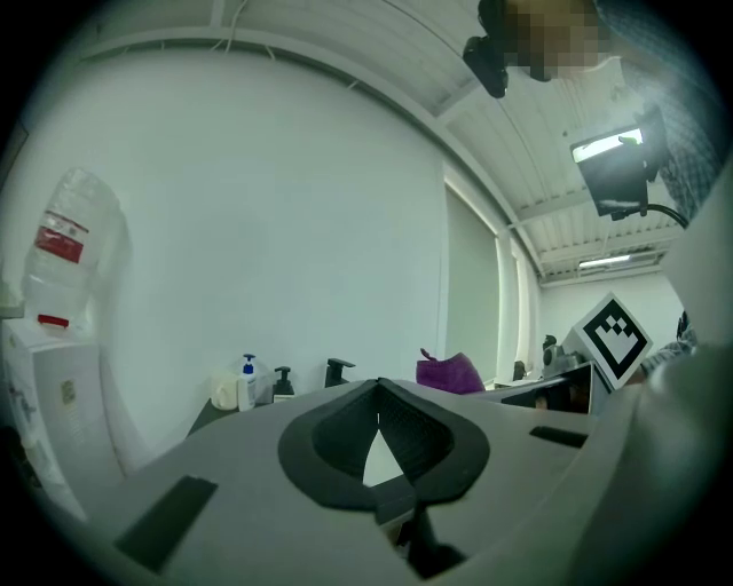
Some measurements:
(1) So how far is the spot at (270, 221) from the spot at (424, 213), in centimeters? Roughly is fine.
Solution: 88 centimetres
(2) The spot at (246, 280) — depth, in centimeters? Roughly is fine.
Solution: 50 centimetres
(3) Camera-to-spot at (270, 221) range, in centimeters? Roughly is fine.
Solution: 56 centimetres
